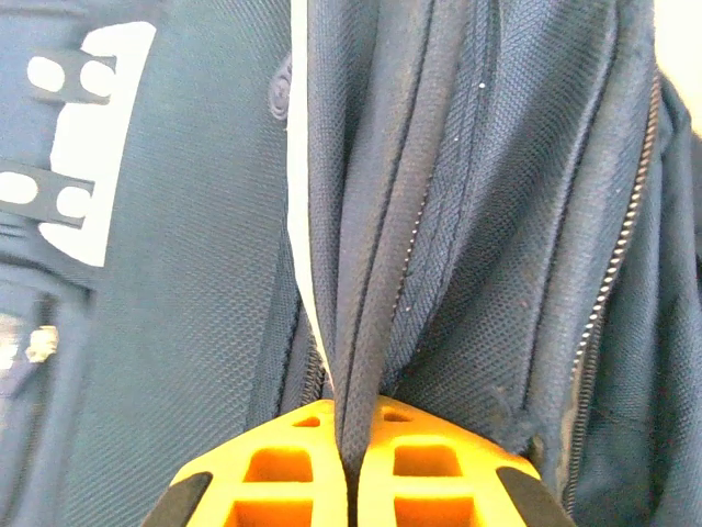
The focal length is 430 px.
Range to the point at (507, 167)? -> 8.2 cm.
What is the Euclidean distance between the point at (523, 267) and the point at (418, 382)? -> 3.0 cm.
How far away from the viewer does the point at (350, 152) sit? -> 8.1 cm.
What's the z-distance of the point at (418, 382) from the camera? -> 8.5 cm.
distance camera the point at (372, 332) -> 6.8 cm.
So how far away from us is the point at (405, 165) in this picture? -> 6.7 cm.
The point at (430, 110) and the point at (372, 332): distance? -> 3.6 cm.
